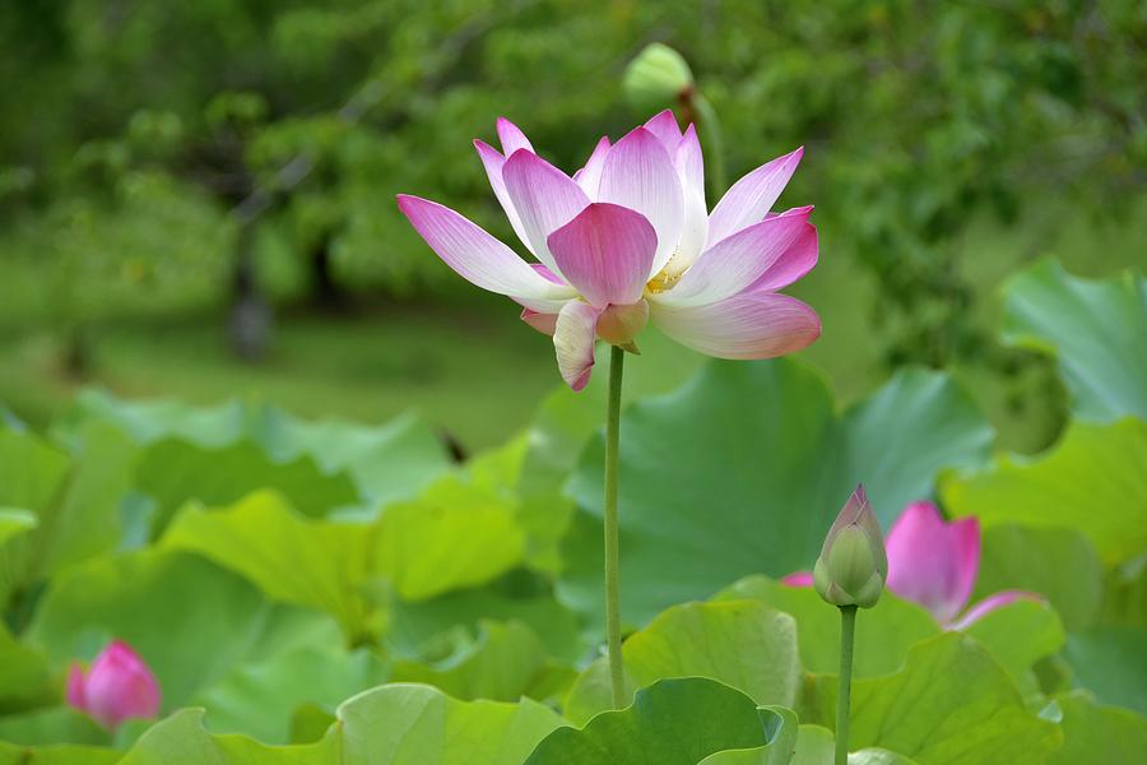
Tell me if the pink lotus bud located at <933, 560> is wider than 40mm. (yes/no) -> yes
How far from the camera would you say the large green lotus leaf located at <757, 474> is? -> 1634mm
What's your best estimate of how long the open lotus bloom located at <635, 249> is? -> 205mm
